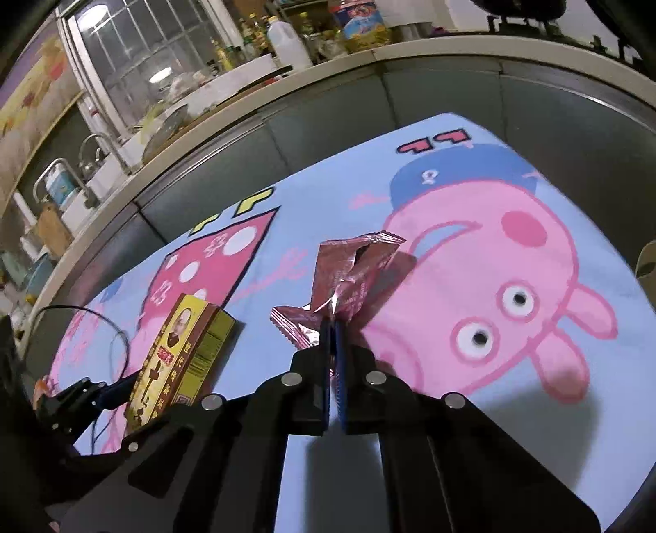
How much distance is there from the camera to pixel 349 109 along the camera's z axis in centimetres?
60.7

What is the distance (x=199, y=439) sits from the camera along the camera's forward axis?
0.05 m

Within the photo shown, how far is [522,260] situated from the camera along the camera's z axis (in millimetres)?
114

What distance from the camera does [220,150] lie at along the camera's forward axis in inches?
20.73

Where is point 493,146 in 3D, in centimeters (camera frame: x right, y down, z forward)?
(15.3, -11.3, 17.9)

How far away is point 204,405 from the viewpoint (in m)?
0.06

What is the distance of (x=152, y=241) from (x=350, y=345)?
2.189 feet

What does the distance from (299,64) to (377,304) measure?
2.771 ft

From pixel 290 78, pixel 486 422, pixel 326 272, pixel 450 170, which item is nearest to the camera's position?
pixel 486 422

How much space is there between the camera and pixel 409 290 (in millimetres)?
136

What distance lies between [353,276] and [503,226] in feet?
0.34

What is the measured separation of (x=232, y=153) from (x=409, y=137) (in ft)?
1.53

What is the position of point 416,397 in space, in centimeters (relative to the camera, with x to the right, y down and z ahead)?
(2.7, 4.1, 6.8)

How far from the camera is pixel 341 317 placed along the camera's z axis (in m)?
0.12

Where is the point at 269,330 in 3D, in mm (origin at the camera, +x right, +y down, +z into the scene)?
(-39, 41, 156)

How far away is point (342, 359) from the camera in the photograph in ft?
0.29

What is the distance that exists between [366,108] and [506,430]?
76.6 cm

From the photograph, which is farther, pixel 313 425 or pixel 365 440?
pixel 365 440

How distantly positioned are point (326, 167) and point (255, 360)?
216 mm

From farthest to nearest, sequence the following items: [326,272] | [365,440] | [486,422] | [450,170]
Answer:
[450,170]
[326,272]
[365,440]
[486,422]

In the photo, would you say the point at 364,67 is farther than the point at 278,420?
Yes

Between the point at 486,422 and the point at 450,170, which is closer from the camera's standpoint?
the point at 486,422

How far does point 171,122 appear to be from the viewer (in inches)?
27.49
